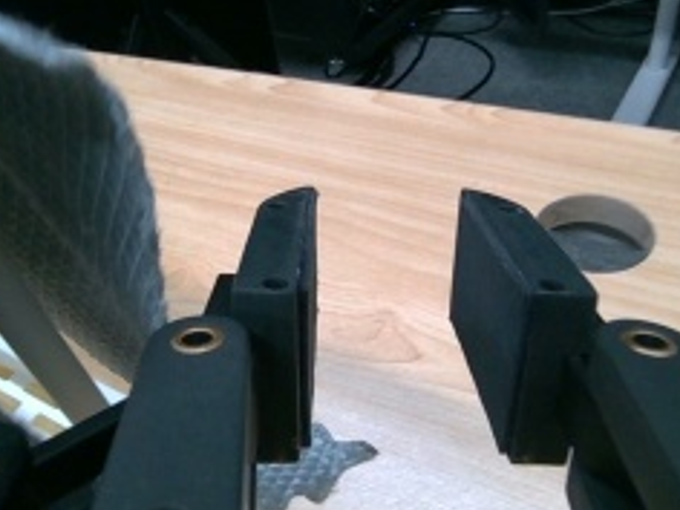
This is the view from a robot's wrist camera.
As the crow flies, the surface at <355, 347> to the surface at <79, 12> is 1.38 m.
Between the surface at <473, 38> and the surface at <79, 12>, the one lying at greater depth is the surface at <473, 38>.
As the crow flies, the surface at <292, 44> to the surface at <312, 171> is 1.32 m.
Of the surface at <312, 171> and the surface at <292, 44>, the one nearer the lens is the surface at <312, 171>.
The distance from the camera to the surface at <606, 85> is 1.44 m.
Of the two, the surface at <355, 347> and the surface at <436, 113>, the farther is the surface at <436, 113>.
As the crow flies, the surface at <473, 38> to the surface at <606, 85> is 0.41 m.
